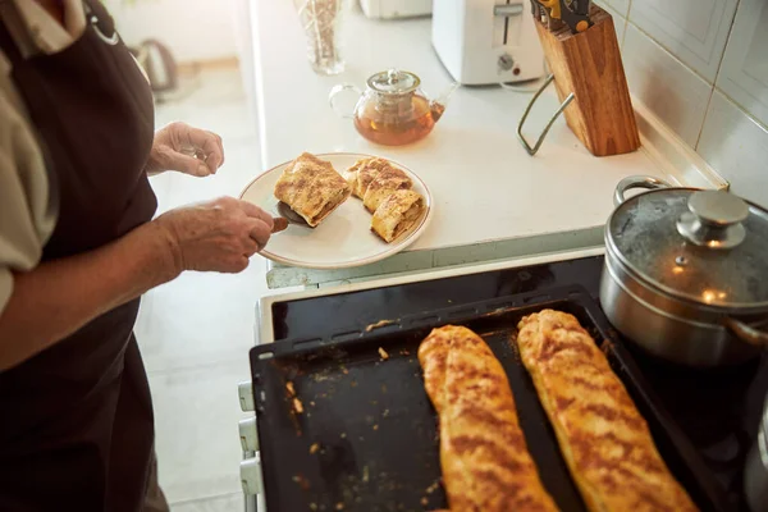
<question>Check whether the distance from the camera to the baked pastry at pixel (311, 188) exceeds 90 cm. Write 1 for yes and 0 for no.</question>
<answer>1</answer>
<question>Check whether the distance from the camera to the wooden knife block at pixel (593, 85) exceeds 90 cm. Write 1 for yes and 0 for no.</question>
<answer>1</answer>
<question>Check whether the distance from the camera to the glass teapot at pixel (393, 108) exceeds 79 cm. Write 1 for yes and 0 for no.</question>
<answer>1</answer>
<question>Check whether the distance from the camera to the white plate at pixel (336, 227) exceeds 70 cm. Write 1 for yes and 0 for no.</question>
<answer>1</answer>
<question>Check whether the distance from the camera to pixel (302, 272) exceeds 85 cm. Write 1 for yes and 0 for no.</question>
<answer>1</answer>
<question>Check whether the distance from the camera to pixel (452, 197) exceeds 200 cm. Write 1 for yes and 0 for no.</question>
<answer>0</answer>
